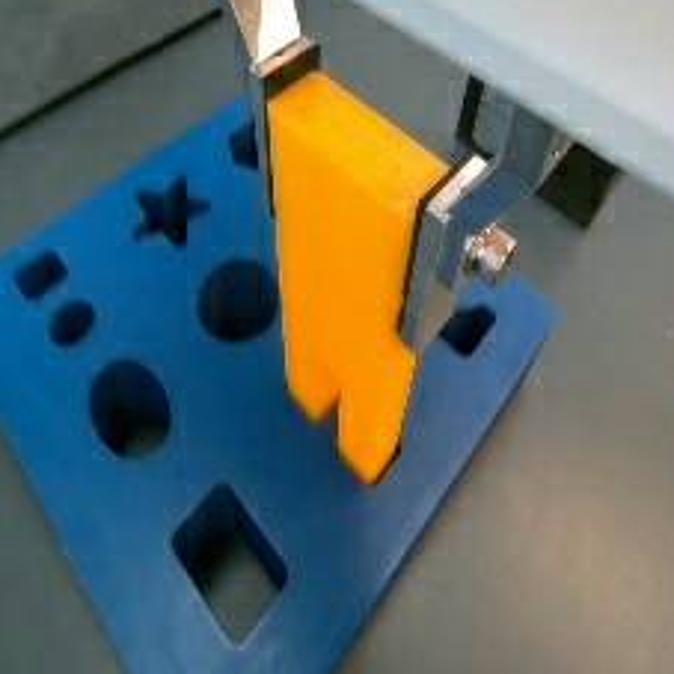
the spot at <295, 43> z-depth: 5.2 inches
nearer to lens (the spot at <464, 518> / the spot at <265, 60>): the spot at <265, 60>
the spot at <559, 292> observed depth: 12.6 inches
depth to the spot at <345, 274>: 5.2 inches
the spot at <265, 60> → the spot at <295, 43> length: 0.4 inches
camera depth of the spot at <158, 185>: 10.6 inches
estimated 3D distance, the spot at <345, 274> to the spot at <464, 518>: 6.0 inches
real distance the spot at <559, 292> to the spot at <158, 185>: 10.4 inches
